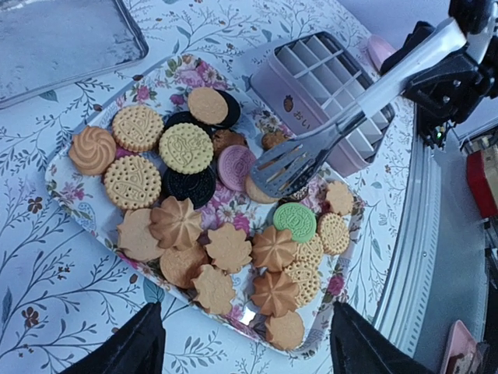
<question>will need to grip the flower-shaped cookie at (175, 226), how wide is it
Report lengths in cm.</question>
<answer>Approximately 3.8 centimeters.</answer>
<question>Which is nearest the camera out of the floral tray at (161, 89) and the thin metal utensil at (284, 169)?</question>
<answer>The thin metal utensil.</answer>
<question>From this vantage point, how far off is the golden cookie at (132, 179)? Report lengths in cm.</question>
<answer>Approximately 20.1 centimeters.</answer>
